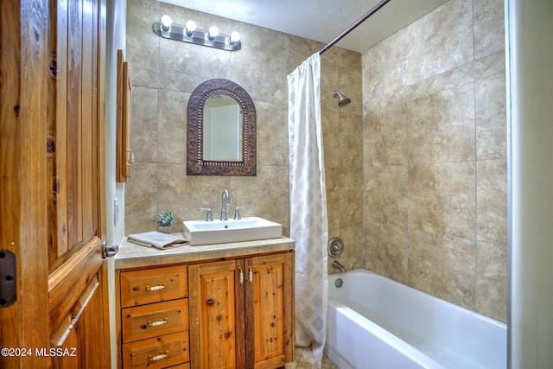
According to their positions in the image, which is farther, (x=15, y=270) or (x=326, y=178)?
(x=326, y=178)

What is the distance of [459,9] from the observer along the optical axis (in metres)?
1.78

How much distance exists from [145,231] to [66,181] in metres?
1.50

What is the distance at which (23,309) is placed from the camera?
323 mm

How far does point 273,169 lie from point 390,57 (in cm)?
150

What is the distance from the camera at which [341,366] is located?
5.82 feet

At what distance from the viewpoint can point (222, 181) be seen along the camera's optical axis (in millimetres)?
2076

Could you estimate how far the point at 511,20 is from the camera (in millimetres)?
713

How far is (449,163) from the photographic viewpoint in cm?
183

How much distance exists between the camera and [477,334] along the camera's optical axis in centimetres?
161

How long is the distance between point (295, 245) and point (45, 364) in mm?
1668

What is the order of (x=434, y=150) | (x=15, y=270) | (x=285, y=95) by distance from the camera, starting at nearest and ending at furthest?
(x=15, y=270) < (x=434, y=150) < (x=285, y=95)

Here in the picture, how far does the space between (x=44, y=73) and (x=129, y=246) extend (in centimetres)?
139

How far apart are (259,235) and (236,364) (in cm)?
79

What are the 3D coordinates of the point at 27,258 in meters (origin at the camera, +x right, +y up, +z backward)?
(-0.32, -0.10, -0.33)

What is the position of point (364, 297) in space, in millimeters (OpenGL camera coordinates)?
(832, -1074, -2391)

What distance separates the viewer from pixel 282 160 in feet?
7.52

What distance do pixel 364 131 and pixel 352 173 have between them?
17.8 inches

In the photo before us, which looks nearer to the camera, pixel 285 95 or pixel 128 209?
pixel 128 209

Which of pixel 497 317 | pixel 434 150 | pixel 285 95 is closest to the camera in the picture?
pixel 497 317

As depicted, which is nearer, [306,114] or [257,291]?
[257,291]

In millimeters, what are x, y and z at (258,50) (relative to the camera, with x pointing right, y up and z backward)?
(-156, 1178, -2217)

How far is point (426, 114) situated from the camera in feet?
6.55
